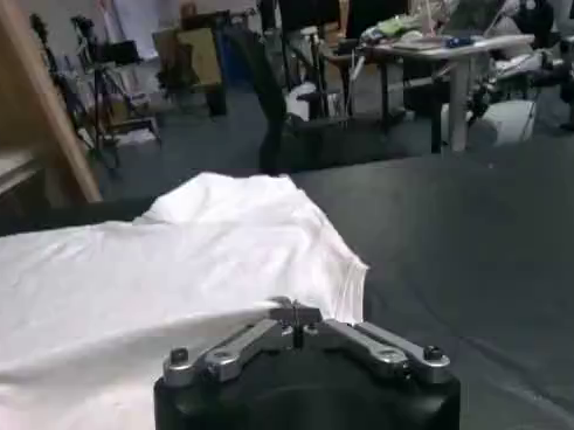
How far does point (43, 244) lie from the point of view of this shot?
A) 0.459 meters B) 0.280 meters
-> A
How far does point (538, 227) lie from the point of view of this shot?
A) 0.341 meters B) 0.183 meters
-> A
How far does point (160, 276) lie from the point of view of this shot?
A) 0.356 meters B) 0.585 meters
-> A
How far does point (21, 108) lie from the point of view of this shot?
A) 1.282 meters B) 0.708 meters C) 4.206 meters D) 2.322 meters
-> A
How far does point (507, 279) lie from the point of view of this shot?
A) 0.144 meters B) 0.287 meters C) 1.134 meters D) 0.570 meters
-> B
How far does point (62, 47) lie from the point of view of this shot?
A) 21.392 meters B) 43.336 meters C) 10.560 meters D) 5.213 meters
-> D
